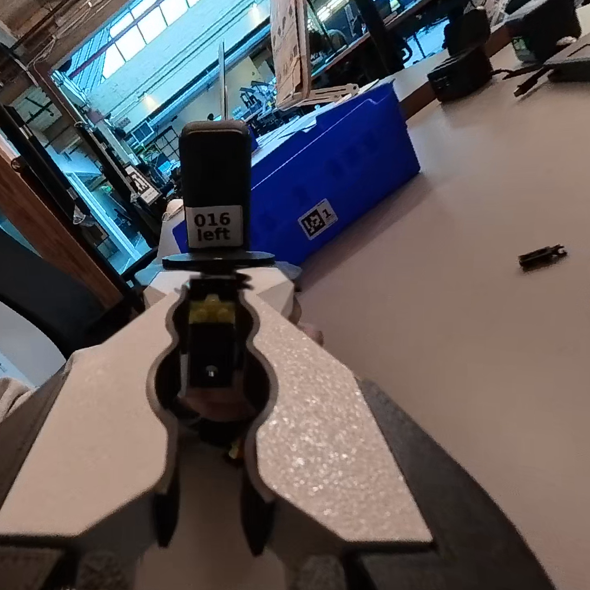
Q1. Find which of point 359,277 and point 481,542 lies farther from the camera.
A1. Point 359,277

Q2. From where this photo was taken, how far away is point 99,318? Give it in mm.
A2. 973 mm

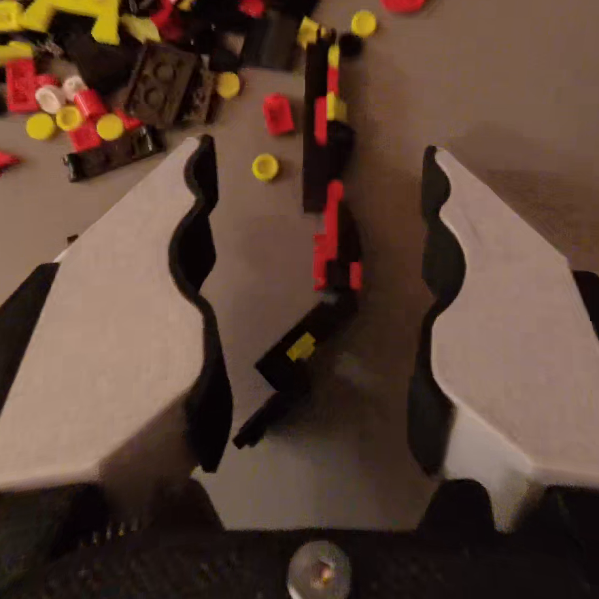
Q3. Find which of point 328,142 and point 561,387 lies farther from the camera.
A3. Point 328,142

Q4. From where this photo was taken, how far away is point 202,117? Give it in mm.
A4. 160 mm

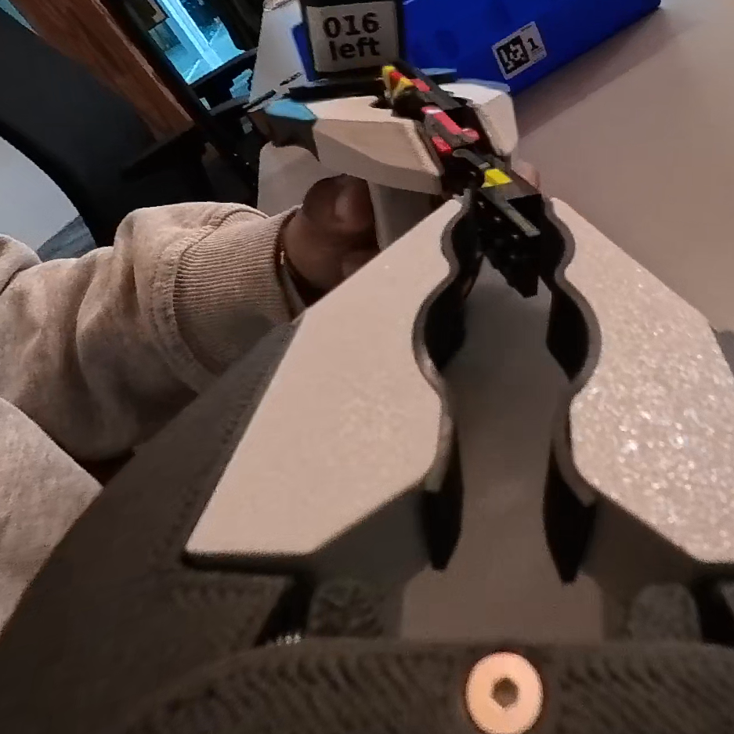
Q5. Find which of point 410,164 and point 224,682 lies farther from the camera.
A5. Point 410,164

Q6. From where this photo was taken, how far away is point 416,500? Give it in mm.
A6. 73 mm

